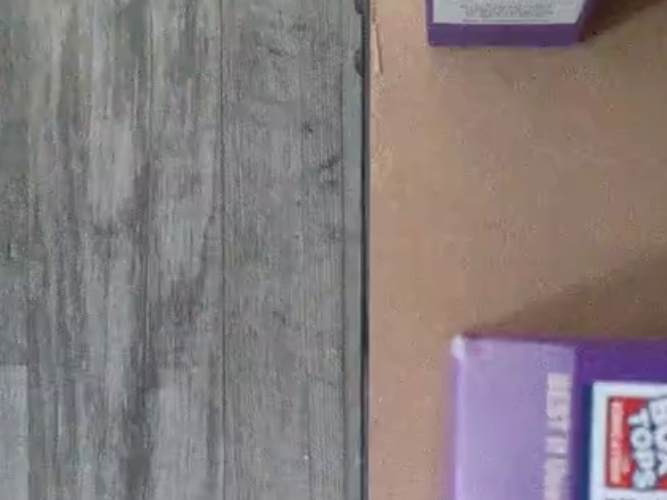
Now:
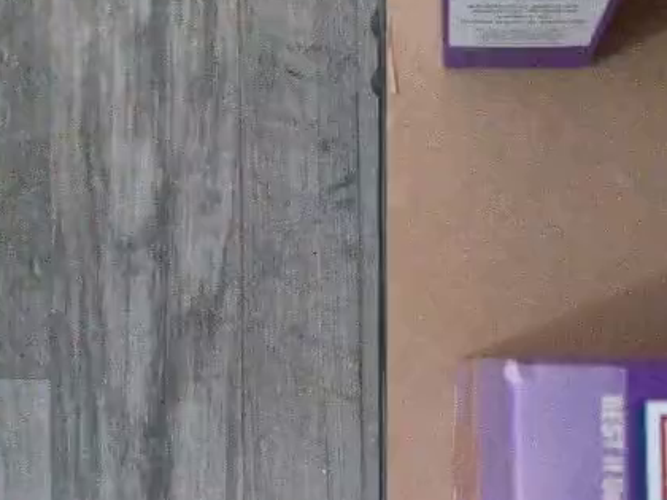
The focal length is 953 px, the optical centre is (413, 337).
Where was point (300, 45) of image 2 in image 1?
[283, 23]
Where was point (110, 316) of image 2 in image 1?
[89, 300]
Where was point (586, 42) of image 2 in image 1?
[574, 18]
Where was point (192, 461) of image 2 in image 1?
[173, 447]
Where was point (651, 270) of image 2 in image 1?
[639, 253]
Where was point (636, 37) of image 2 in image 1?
[624, 14]
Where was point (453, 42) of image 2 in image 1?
[437, 18]
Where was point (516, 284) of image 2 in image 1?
[502, 267]
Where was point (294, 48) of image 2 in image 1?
[277, 26]
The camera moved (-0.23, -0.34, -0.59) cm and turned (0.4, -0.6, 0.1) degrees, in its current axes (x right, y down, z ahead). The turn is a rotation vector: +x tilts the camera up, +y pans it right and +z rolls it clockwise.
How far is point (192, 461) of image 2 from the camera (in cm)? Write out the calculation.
Match in image 1: (173, 447)
Lens distortion: small
Corrected for the turn = (173, 447) rotated by (-0.4, 0.6, -0.1) degrees = (184, 454)
Shift in x = 184 - 192 = -8 px, too small to triangulate
Depth by eye ≈ 38.0 cm
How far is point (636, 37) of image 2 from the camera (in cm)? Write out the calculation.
Match in image 1: (624, 14)
Lens distortion: small
Corrected for the turn = (624, 14) rotated by (-0.4, 0.6, -0.1) degrees = (633, 20)
Shift in y = 20 - 37 = -17 px
Pixels from centre = 20 - 337 = -317 px
Depth = (focal length · move down - pixels from centre · move ahead) / shift = (953 · (-0.34) - (-317) · (-0.59)) / (-17) = (-324.02 - 187.03) / (-17) = -511.05 / (-17) = 30.1 cm
